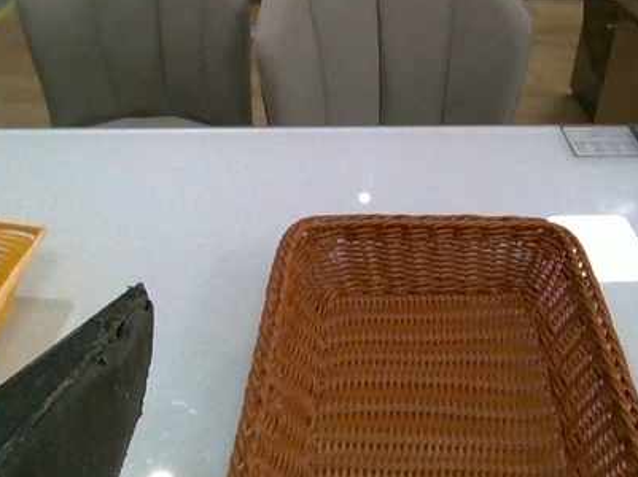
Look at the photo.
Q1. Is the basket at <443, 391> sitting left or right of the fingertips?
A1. Right.

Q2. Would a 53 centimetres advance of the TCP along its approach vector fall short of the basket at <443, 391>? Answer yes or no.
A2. No.

